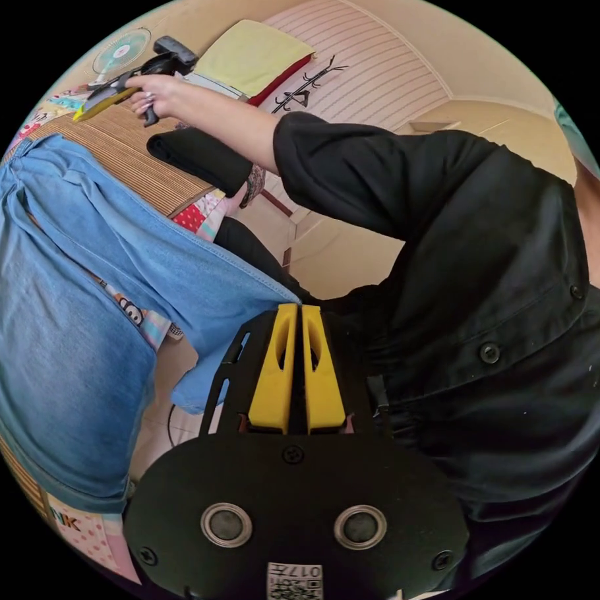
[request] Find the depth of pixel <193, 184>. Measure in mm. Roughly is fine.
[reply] 448 millimetres
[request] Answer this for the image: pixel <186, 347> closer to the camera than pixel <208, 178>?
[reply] nope
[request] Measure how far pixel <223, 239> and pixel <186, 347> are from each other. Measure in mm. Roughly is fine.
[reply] 739 millimetres
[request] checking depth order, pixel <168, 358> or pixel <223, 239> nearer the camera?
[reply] pixel <223, 239>
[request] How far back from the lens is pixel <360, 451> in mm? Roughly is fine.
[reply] 43 millimetres
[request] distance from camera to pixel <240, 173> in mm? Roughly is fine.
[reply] 601 millimetres
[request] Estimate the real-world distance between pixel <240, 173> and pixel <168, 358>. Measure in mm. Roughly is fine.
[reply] 948 millimetres
